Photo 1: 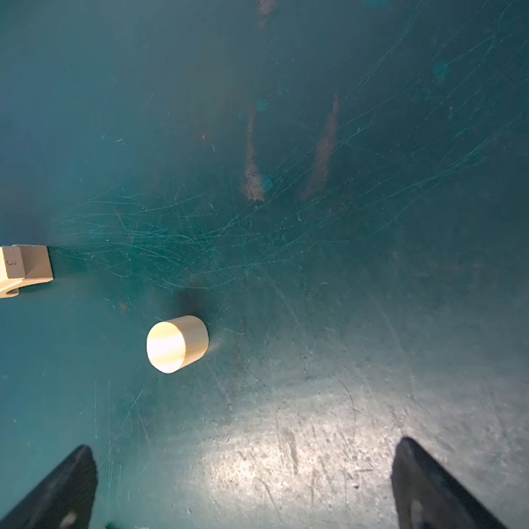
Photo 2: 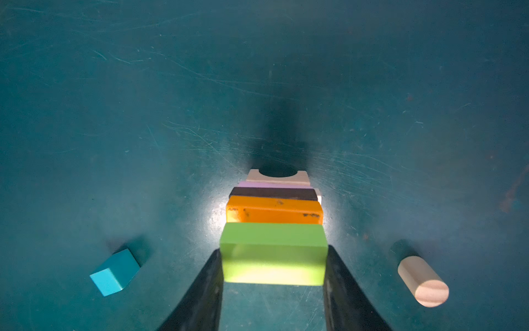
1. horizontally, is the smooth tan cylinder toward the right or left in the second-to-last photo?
Left.
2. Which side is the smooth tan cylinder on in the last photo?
Right.
